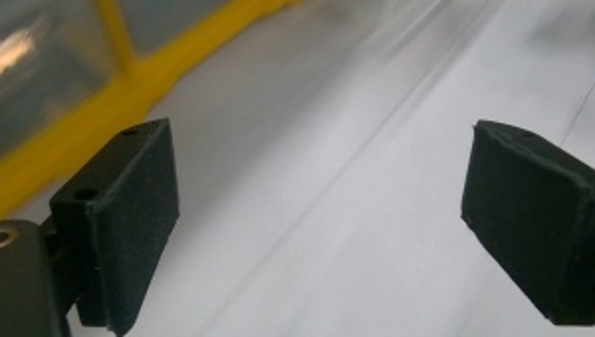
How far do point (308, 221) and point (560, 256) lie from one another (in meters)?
0.147

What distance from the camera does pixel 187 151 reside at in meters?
0.241

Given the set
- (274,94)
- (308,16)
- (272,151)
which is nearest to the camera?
(272,151)

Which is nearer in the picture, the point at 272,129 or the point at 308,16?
the point at 272,129

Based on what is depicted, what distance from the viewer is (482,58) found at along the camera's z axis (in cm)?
30.0

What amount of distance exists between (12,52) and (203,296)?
0.145m

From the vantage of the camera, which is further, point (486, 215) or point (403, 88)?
point (403, 88)

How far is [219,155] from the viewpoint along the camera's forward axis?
240mm

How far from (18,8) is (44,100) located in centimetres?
7.5

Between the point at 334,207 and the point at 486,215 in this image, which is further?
the point at 334,207

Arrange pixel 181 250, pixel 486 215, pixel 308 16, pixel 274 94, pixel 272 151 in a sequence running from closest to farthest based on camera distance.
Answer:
pixel 486 215
pixel 181 250
pixel 272 151
pixel 274 94
pixel 308 16

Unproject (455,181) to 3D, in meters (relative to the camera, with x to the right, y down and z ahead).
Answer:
(0.088, 0.007, 0.241)

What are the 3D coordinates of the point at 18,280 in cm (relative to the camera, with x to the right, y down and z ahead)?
(-4.1, 1.6, 6.1)

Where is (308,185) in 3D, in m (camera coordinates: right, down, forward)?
(0.006, 0.009, 0.233)

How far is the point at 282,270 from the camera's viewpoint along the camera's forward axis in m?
0.206

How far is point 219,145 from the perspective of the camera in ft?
0.802

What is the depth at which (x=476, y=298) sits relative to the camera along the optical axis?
0.204 metres

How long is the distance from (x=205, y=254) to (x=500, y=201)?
0.146 meters

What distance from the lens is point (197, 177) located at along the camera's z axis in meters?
0.232

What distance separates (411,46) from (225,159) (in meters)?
0.156

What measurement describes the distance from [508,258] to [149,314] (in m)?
0.155

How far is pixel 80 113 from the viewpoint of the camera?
0.724 feet

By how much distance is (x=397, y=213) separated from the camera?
22.7cm
